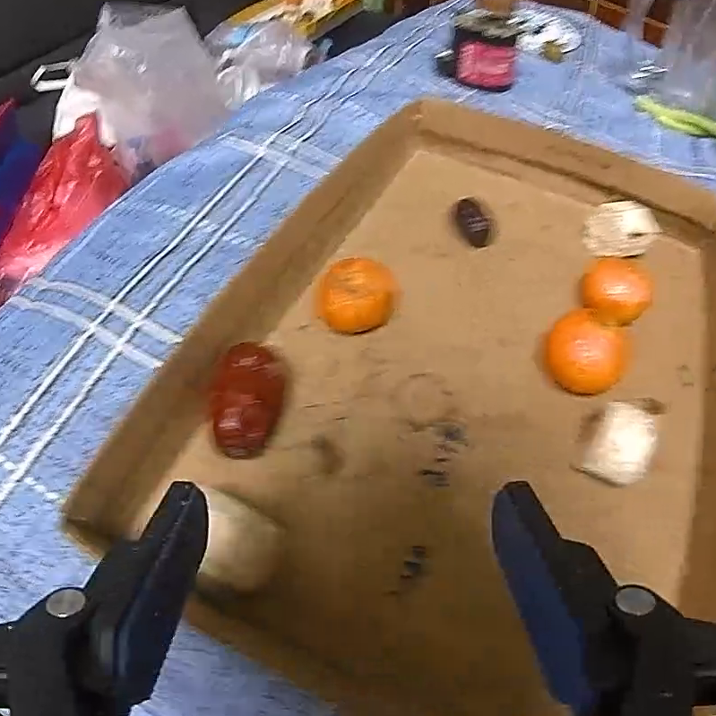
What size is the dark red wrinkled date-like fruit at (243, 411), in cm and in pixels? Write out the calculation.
Actual size ≈ 4.1 cm
Edge pixels: (231, 457), (262, 348)
Size in the image = sqrt((262 - 231)^2 + (457 - 348)^2) = 113 px
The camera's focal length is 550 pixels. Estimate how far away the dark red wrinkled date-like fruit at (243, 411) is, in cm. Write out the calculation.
Distance = focal length * actual size / size in the image = 550 * 4.1 / 113 = 20.0 cm
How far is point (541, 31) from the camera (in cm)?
50.0
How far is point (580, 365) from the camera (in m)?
0.201
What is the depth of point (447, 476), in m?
0.193
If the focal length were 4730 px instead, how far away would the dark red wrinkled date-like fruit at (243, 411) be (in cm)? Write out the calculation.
Distance = focal length * actual size / size in the image = 4730 * 4.1 / 113 = 171.6 cm
